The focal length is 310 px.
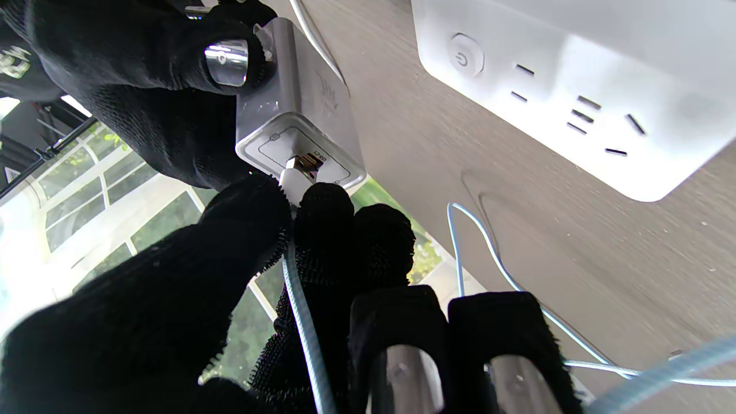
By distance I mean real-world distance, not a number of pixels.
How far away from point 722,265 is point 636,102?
0.101m

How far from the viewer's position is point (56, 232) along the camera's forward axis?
82.1 centimetres

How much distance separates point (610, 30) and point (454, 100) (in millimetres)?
129

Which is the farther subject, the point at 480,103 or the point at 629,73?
the point at 480,103

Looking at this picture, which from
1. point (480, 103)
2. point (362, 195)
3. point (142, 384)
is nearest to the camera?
point (142, 384)

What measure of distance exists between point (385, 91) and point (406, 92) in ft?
0.122

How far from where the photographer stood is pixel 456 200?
317 millimetres

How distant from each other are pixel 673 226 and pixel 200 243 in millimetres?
182

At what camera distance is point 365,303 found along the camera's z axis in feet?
0.235

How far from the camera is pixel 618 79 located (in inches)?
3.17

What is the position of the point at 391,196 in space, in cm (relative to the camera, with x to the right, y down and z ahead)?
(5.5, -4.0, 54.3)

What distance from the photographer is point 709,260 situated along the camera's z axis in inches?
5.08

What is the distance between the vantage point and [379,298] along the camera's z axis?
71 mm

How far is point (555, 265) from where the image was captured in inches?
9.49

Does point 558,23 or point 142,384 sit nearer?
point 142,384

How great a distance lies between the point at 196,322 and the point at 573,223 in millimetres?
206

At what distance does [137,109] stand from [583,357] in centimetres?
41.1

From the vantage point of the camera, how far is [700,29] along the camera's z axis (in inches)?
2.85

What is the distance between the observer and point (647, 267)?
6.34 inches

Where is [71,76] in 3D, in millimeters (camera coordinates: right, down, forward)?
(-108, -54, 116)

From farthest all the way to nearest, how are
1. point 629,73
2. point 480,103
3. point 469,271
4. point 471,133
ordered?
point 469,271 → point 471,133 → point 480,103 → point 629,73

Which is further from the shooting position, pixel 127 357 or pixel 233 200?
pixel 233 200

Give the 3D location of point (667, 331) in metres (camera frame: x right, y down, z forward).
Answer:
(0.181, 0.066, 0.182)
